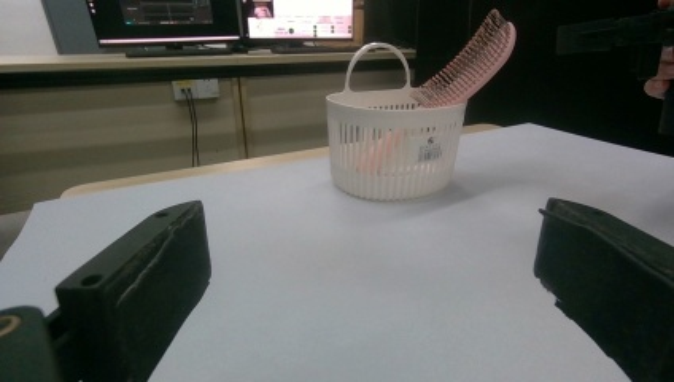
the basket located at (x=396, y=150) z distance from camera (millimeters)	347
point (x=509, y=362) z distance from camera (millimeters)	197
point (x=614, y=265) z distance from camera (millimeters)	65
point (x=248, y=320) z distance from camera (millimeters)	225
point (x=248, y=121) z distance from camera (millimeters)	1526
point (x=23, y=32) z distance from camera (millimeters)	2005
